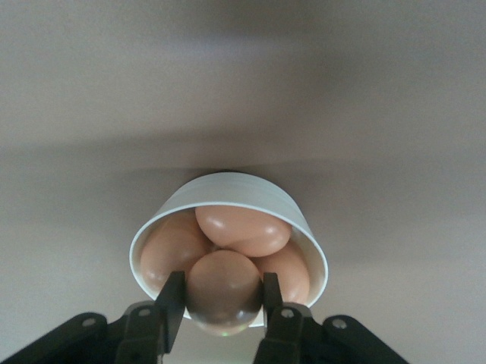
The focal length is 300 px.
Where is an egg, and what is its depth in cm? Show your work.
Pixel: (224, 287)
Edges: (222, 250), (225, 335)
Span in the image = sqrt((225 - 222)^2 + (335 - 250)^2) = 85 px
Real span: about 4.1 cm
Distance from the camera = focal length * real span / span in the image = 300 * 4.1 / 85 = 14.5 cm
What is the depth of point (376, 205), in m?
0.199
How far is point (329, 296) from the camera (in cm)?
26.3
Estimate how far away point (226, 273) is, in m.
0.143
